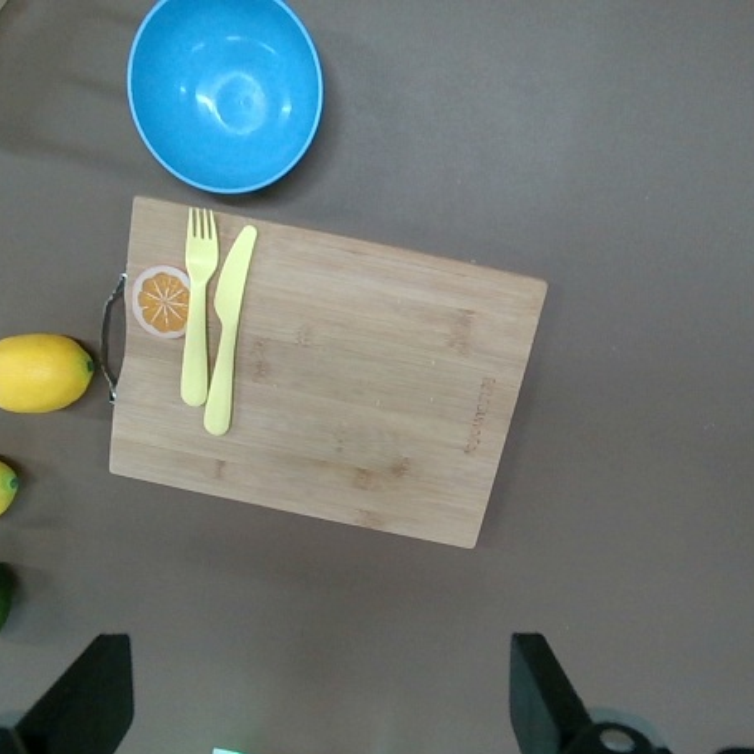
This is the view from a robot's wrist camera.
the orange at pixel [161, 290] horizontal offset from tool tip - Left 0.151 meters
the orange at pixel [161, 290] forward separation from the gripper tips along the gripper's pointing direction - 0.359 meters
the orange at pixel [161, 290] vertical displacement from gripper boresight, wrist camera - Up 0.122 meters
